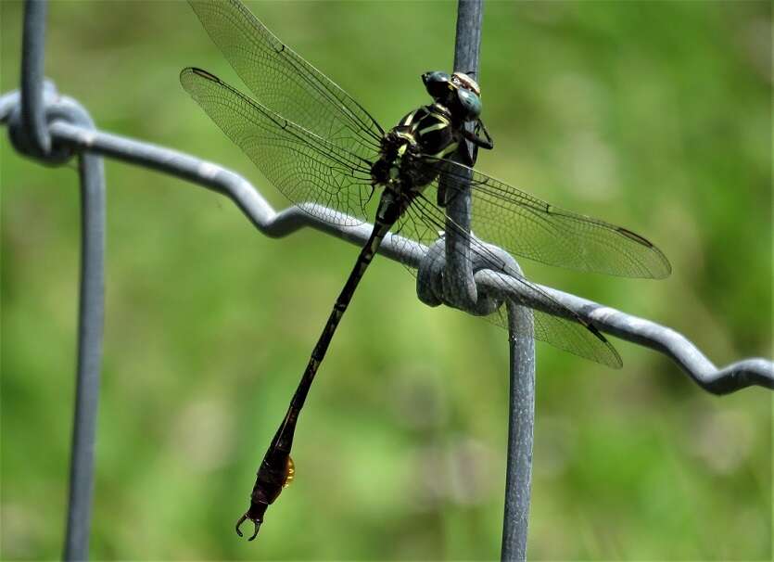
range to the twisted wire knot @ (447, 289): 7 in.
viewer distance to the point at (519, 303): 7 in.
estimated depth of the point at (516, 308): 7 in.
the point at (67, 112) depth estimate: 10 in.
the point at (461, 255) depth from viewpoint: 7 in.
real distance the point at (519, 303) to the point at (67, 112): 4 in.
